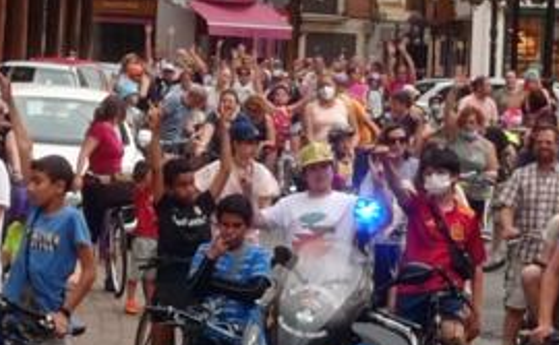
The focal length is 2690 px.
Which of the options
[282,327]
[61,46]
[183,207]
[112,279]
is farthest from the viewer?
[61,46]

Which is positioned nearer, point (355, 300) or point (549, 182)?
point (355, 300)

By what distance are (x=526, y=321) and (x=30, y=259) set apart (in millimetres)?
4480

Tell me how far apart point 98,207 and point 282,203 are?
7.69 meters

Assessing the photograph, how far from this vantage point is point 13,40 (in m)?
53.7

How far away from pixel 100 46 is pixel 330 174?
64918 millimetres

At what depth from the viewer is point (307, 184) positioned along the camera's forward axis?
46.4 ft

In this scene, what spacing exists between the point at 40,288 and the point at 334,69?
3081cm

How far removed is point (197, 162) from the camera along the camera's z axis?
1955 centimetres

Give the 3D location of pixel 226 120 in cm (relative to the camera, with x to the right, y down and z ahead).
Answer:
(-45, -44, 2304)

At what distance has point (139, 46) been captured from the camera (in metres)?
79.4

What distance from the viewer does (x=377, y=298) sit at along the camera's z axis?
15.6 m

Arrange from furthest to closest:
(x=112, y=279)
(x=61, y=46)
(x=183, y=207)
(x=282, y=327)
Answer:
1. (x=61, y=46)
2. (x=112, y=279)
3. (x=183, y=207)
4. (x=282, y=327)

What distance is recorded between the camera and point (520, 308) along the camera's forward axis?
639 inches

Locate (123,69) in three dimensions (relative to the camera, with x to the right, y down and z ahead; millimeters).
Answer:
(-1980, -1311, 34080)

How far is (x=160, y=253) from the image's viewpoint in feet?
47.6

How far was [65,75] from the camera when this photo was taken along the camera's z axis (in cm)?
3664

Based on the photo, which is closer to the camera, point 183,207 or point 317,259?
point 317,259

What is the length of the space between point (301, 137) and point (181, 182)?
45.3 feet

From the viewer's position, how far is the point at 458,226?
48.0 ft

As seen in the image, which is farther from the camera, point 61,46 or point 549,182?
point 61,46

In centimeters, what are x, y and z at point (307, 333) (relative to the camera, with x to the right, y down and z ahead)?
(12, 68, 1130)

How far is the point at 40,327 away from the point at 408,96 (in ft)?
47.7
